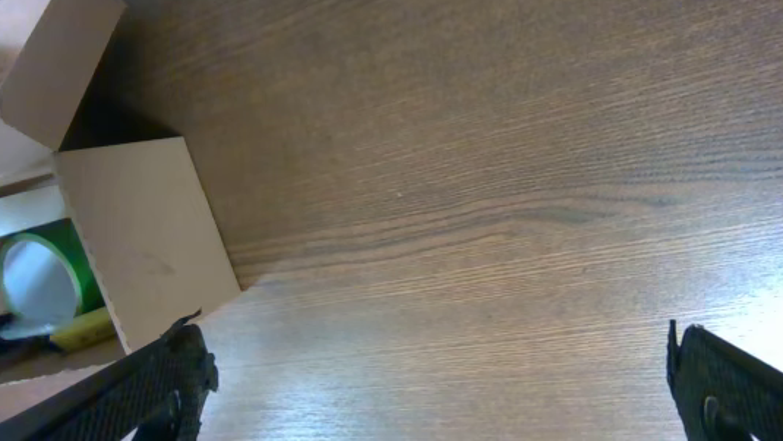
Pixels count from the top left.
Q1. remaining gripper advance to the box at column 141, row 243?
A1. 19.0 centimetres

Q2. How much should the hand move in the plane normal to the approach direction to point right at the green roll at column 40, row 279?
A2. 31.9 centimetres to the left and 15.6 centimetres down

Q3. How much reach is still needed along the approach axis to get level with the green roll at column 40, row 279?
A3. 22.8 centimetres

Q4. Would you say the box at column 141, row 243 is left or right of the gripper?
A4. left

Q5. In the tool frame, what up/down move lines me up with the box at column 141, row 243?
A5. 9.9 centimetres down

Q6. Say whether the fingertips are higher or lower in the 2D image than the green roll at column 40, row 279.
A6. lower

